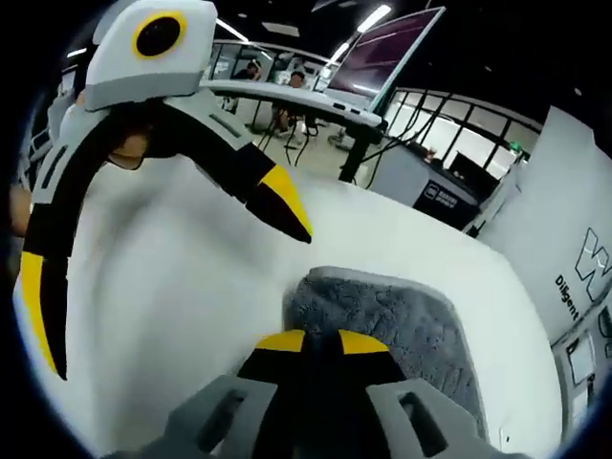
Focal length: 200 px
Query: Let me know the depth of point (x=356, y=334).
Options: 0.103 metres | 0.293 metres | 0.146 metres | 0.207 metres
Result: 0.103 metres
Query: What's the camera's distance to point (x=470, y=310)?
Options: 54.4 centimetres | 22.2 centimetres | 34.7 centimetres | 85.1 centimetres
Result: 22.2 centimetres
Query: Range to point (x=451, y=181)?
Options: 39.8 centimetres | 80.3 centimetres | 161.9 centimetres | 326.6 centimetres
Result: 161.9 centimetres
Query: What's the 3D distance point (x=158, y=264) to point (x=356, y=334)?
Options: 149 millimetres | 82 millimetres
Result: 149 millimetres
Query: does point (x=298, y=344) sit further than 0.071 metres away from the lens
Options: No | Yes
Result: Yes
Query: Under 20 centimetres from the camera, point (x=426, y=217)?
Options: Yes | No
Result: No
